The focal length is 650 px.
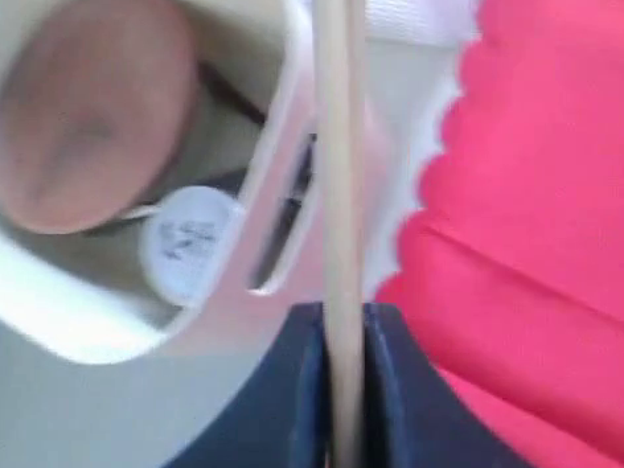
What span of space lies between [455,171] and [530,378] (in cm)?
10.9

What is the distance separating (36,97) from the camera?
1.300 ft

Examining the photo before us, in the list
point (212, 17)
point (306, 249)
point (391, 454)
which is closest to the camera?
point (391, 454)

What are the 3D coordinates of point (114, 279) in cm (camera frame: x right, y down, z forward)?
(-11.5, 2.6, 39.0)

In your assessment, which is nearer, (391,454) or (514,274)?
(391,454)

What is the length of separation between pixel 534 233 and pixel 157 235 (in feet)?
0.605

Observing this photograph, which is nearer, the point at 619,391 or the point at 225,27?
the point at 619,391

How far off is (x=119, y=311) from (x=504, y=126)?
21.7 centimetres

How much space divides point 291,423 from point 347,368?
0.019 metres

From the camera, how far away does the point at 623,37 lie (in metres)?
0.317

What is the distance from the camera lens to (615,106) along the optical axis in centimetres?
31.3

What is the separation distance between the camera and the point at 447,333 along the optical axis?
32.8 centimetres

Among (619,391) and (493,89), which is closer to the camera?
(619,391)

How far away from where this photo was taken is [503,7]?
0.347 metres

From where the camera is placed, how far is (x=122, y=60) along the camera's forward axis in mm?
374

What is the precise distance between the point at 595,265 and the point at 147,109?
24.5 centimetres

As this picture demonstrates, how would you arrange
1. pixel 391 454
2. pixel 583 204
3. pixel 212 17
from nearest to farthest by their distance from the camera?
pixel 391 454
pixel 583 204
pixel 212 17

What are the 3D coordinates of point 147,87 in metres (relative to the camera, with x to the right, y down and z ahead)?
(-0.091, -0.081, 0.362)

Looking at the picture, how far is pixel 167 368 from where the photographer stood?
1.301 ft

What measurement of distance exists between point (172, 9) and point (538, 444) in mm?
289

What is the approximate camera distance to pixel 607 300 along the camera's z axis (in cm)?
30.1

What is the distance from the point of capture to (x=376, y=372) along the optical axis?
3.61 inches

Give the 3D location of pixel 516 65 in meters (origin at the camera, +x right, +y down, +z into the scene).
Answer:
(0.109, -0.090, 0.338)
